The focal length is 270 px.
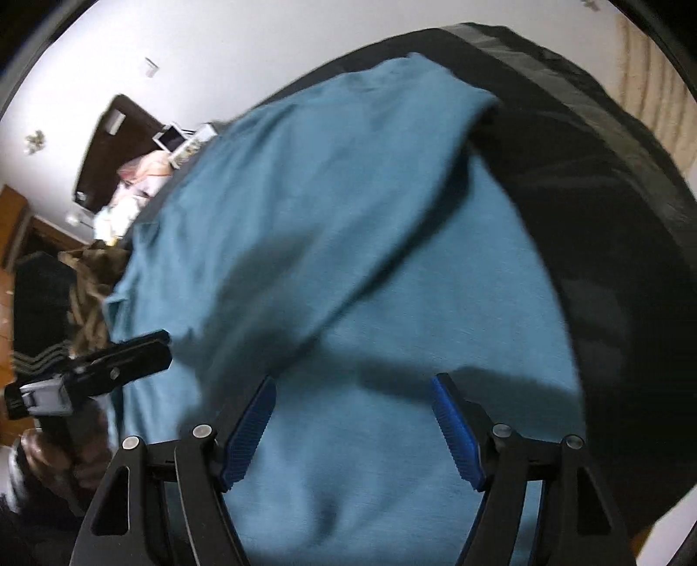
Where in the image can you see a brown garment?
(92, 279)

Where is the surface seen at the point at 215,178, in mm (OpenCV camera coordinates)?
(-188, -171, 301)

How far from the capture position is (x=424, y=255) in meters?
0.14

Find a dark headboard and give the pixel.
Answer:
(113, 135)

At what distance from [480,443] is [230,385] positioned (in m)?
0.18

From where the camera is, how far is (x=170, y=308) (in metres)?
0.26

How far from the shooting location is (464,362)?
11.9 centimetres

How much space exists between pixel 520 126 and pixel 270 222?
0.741ft

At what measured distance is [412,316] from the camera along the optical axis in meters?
0.14

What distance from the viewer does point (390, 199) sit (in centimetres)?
15.7

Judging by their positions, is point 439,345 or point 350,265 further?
point 350,265

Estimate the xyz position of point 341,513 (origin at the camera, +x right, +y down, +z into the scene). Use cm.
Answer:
(-0.7, 12.6, 12.5)

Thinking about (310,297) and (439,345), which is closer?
(439,345)

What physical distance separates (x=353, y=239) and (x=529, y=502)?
0.18m

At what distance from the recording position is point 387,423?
0.13m

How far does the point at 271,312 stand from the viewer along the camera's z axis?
0.580ft

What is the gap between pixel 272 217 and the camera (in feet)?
0.70

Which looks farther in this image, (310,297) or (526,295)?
(310,297)

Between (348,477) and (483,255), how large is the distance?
5.66 inches
